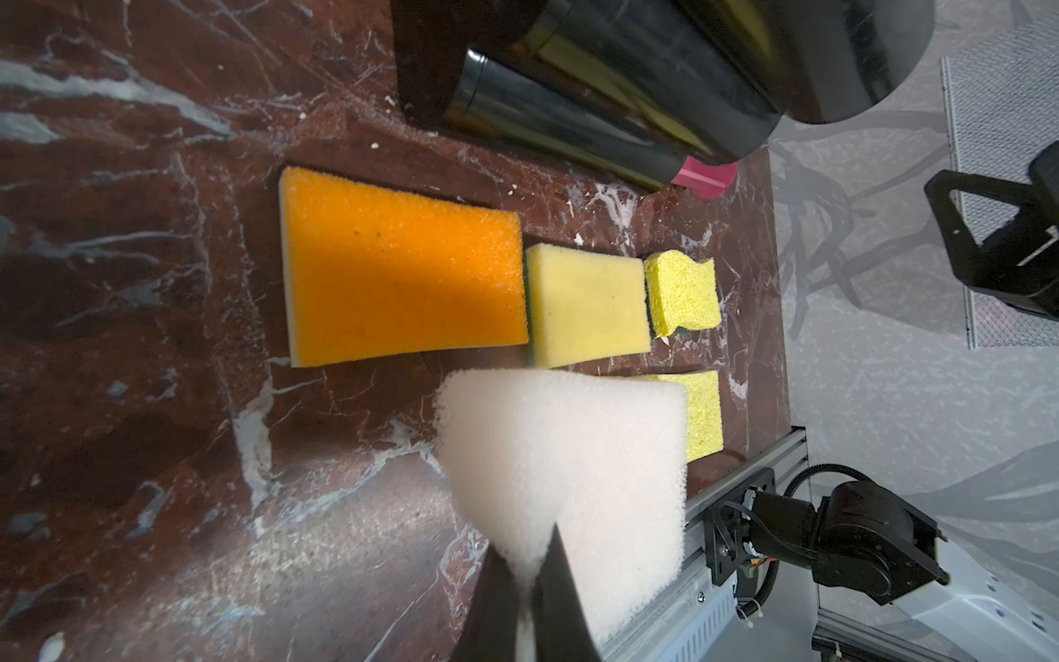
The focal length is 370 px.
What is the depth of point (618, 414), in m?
0.115
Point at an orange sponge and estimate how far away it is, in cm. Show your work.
Pixel: (402, 267)
Edge pixels: (284, 267), (521, 251)
Size in pixels = √((521 - 284)² + (267 - 251)²) = 238 px
True size ≈ 11.4 cm
Depth = focal length × true size / size in pixels = 370 × 11.4 / 238 = 17.7 cm
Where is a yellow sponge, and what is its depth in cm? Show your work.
Pixel: (682, 281)
Edge pixels: (677, 251), (687, 329)
Size in pixels = √((687 - 677)² + (329 - 251)²) = 79 px
True size ≈ 6.7 cm
Depth = focal length × true size / size in pixels = 370 × 6.7 / 79 = 31.4 cm
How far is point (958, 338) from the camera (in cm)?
52.7
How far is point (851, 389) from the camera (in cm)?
61.3
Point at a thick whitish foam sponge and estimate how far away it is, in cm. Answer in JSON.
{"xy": [582, 481], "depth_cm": 9.9}
